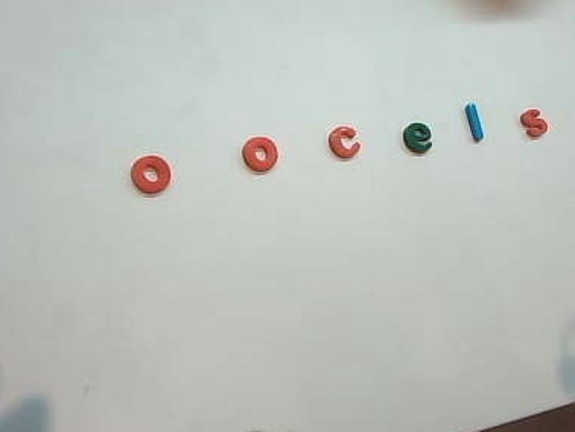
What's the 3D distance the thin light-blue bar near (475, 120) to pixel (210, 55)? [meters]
0.216 m.
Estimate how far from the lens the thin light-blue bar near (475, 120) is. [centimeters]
54.7 cm.
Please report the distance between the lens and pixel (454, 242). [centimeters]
51.2 cm.
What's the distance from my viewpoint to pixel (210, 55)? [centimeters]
49.9 cm.
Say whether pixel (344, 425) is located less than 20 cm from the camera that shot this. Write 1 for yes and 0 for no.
0
